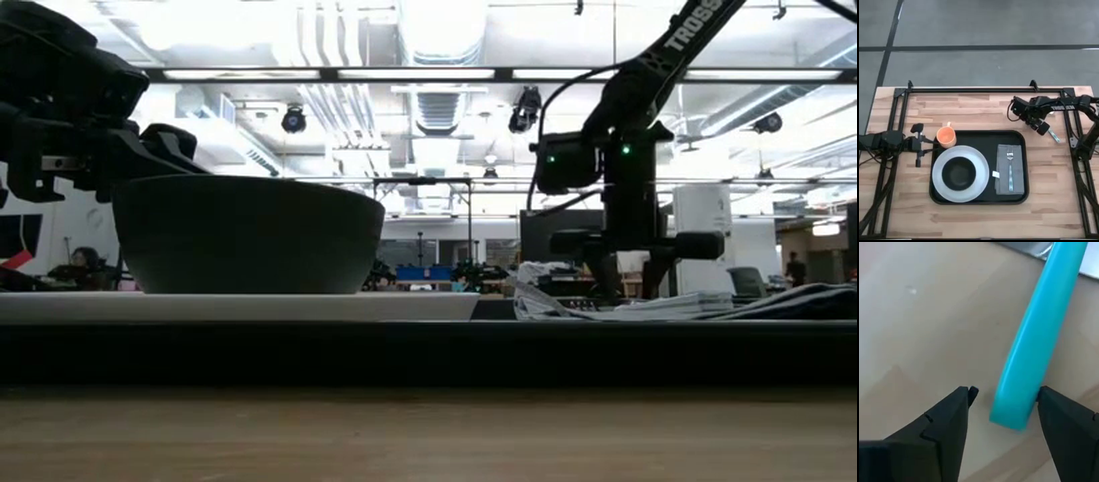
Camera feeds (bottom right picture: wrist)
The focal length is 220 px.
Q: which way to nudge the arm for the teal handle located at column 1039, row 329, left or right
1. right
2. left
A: 1. right
